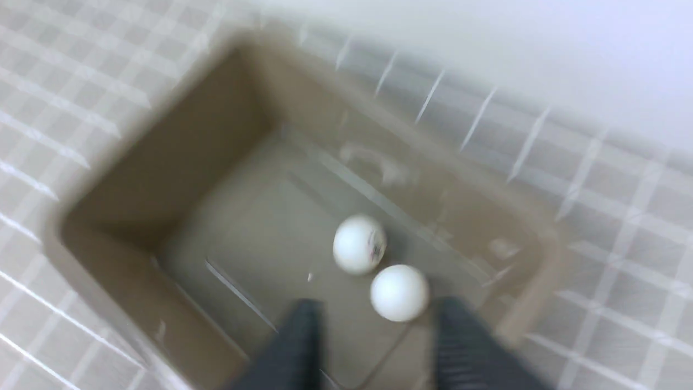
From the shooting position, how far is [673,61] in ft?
1.117

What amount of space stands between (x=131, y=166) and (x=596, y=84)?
370mm

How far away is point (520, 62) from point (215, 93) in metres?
0.256

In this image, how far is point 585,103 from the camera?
16.87 inches

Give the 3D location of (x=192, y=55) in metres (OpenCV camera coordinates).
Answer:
(-0.167, -0.151, 0.554)

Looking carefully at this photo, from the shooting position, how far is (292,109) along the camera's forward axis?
1.468 ft

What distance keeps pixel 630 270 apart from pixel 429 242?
16.0 centimetres

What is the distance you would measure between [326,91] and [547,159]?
0.211m

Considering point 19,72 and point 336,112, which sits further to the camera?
point 19,72

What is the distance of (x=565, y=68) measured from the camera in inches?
15.90

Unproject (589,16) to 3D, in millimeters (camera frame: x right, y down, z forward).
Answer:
(167, -122, 344)

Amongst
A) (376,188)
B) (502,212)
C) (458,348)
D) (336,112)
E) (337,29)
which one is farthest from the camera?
(337,29)

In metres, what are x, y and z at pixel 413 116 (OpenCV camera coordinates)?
(0.066, -0.077, 0.489)

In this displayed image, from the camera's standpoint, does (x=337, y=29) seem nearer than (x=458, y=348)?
No

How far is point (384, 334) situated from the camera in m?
0.395

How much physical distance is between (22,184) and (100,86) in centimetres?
13.1

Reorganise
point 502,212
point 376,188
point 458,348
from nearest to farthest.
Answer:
point 458,348, point 502,212, point 376,188

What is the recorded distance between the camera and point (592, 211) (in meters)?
0.420

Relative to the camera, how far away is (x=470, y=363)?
84mm

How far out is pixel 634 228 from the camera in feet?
1.342

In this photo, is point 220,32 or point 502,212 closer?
point 502,212

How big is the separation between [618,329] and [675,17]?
0.738ft

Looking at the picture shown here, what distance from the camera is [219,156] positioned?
449 mm
